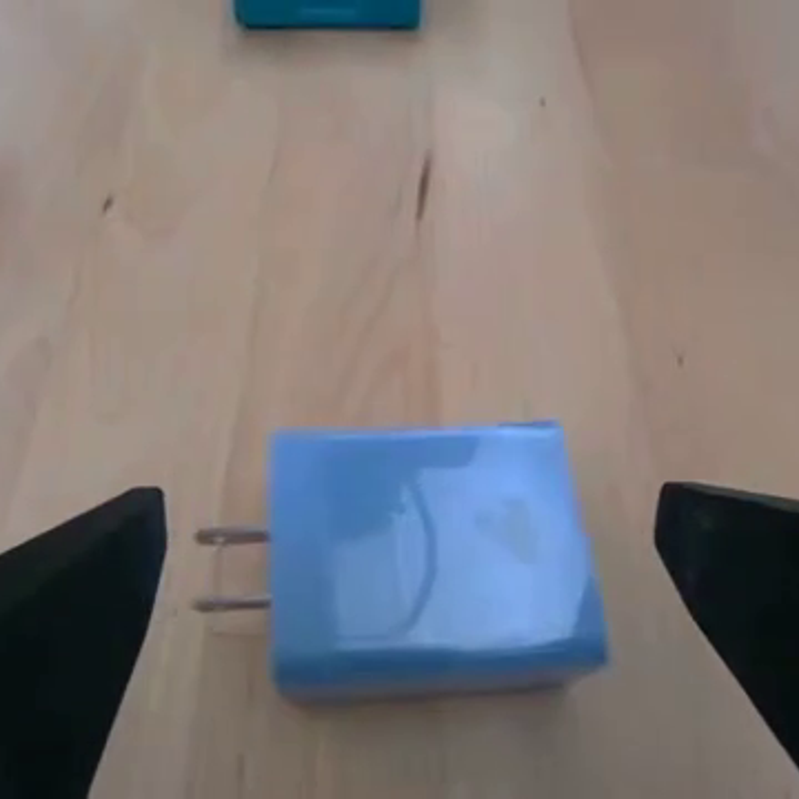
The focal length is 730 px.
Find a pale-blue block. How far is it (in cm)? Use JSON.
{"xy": [436, 553], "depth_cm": 12.3}
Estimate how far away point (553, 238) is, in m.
0.195
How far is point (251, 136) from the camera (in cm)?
21.5
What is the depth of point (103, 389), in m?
0.172
